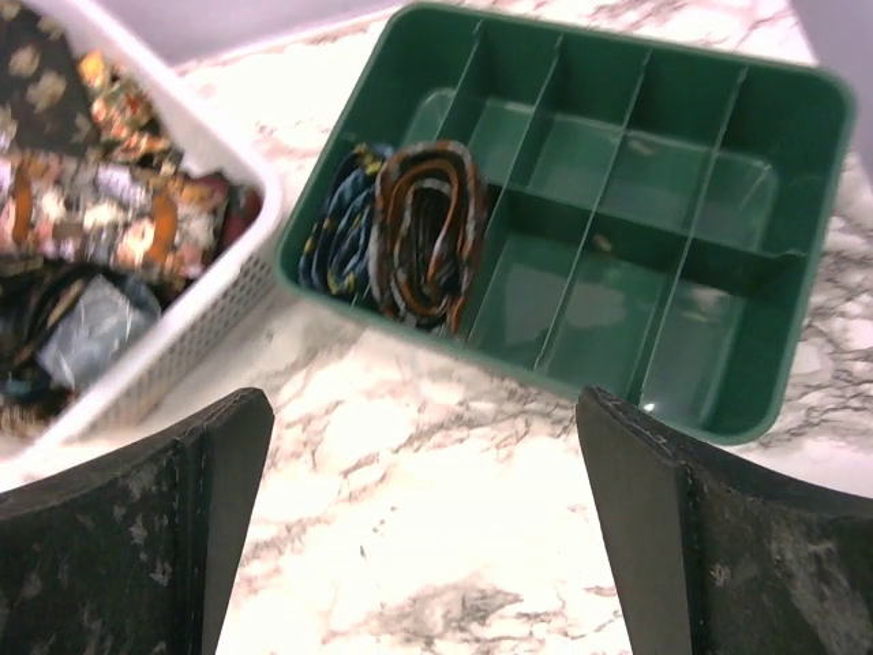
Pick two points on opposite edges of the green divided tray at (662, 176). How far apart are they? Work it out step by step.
True size ≈ 30.5 cm
Edge pixels: (329, 139), (815, 269)
Size in pixels = √((815 − 329)² + (269 − 139)²) = 503 px
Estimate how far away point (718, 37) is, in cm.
42.7
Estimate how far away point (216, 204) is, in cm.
33.7
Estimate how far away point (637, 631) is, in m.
0.10
